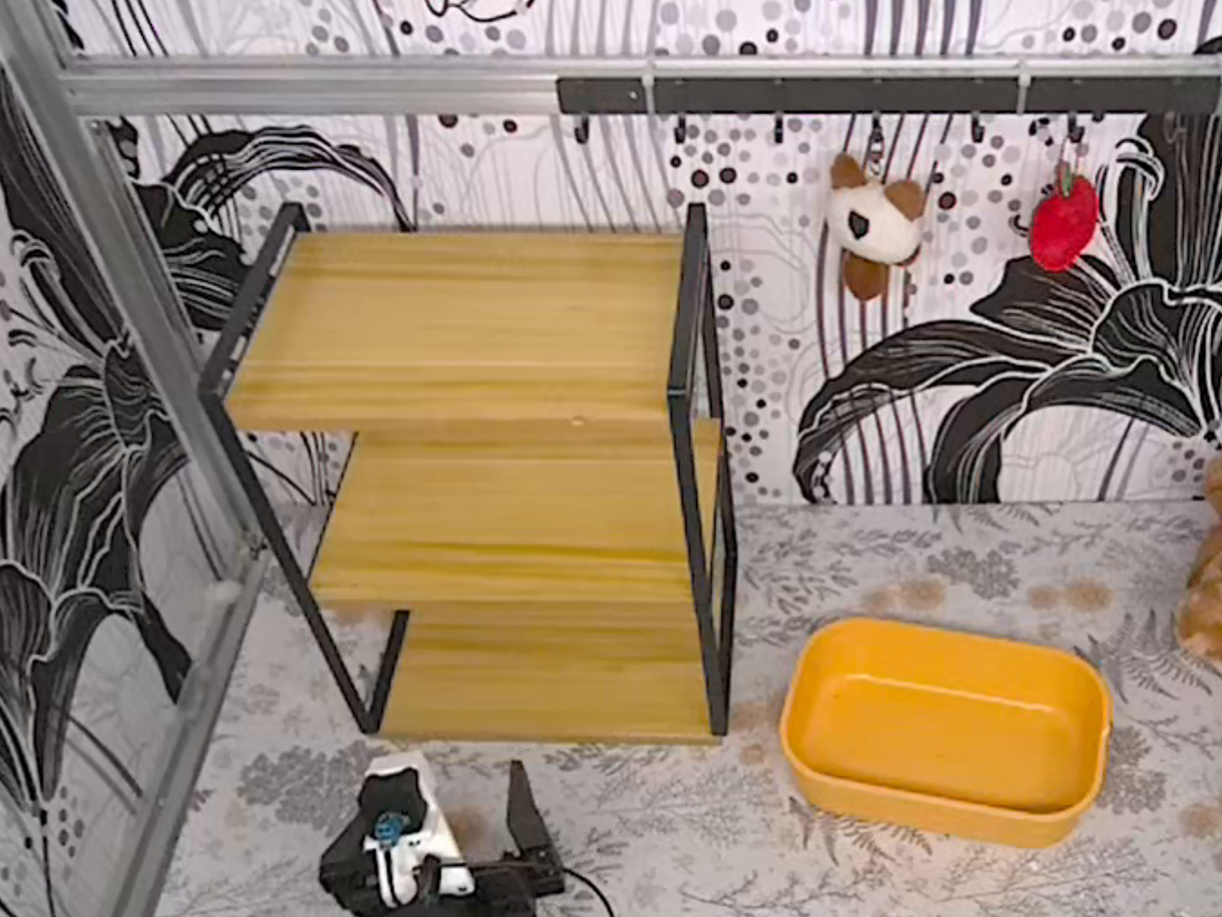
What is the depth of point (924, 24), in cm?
93.0
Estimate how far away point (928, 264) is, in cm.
108.8
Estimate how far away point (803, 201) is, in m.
1.036
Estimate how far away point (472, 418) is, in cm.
81.1
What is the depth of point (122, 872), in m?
1.060
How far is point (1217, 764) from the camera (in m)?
1.055
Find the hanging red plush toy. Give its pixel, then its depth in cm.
(1065, 223), 96.1 cm
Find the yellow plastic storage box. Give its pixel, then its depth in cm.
(886, 737), 108.2 cm
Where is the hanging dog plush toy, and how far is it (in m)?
(879, 221), 0.961 m
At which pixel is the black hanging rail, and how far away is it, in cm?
(575, 93), 90.9 cm
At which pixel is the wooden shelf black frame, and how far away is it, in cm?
(535, 427), 80.9 cm
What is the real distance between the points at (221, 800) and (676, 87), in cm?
64.7
